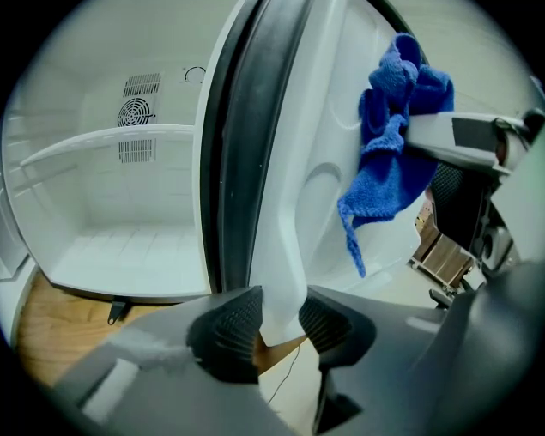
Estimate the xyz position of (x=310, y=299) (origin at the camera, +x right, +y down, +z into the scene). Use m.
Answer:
(0.027, 0.059, 0.082)

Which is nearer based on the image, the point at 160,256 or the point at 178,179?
the point at 160,256

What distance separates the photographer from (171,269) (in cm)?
18.3

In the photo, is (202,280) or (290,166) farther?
(202,280)

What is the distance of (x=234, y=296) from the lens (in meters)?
0.080

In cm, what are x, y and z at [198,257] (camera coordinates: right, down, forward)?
(-14.0, 7.5, 22.2)

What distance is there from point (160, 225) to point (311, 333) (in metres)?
0.375

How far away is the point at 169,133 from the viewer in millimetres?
205

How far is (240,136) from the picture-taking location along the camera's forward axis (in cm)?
7.2

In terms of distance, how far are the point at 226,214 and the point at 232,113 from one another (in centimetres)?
6.7

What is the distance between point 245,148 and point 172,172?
28.2 centimetres

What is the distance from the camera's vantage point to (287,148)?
0.231 ft

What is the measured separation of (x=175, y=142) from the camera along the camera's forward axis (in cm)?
22.6

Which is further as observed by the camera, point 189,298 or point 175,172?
point 175,172

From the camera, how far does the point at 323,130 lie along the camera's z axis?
0.076 metres

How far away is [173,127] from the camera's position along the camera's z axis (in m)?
0.200

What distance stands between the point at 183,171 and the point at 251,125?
0.904 feet

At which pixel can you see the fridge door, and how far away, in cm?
(289, 169), 6.3 cm
